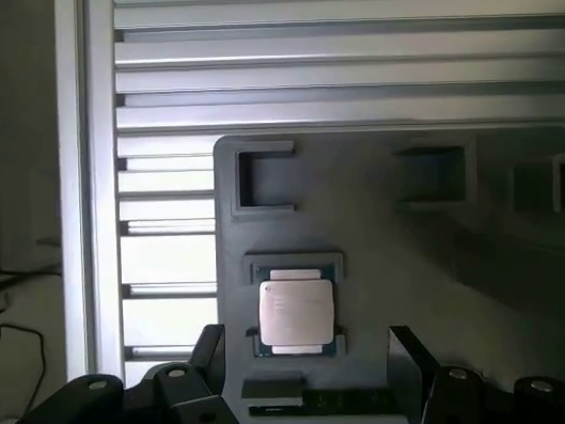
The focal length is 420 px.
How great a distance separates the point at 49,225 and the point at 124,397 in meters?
1.121

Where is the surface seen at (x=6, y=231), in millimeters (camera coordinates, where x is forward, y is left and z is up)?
(1066, 713, -50)

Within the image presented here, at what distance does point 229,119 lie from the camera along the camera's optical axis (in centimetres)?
25.5

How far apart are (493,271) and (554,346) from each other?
0.309 feet

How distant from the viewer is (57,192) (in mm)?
1064

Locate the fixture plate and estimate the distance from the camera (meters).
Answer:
(436, 265), 0.251 meters

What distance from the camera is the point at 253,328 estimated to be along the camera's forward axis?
249 mm

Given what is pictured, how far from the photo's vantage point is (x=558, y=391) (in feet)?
0.304

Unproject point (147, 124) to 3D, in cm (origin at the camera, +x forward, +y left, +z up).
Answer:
(25.6, 8.3, 5.4)

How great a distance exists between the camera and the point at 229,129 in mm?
256

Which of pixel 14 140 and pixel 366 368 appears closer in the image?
pixel 366 368

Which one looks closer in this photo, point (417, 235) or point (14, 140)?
point (417, 235)

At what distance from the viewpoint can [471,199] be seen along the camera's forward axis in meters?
0.212

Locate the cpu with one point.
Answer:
(297, 313)

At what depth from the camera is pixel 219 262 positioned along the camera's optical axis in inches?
9.88

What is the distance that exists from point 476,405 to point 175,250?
0.200 metres

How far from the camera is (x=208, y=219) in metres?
0.257

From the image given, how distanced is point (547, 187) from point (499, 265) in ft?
0.177
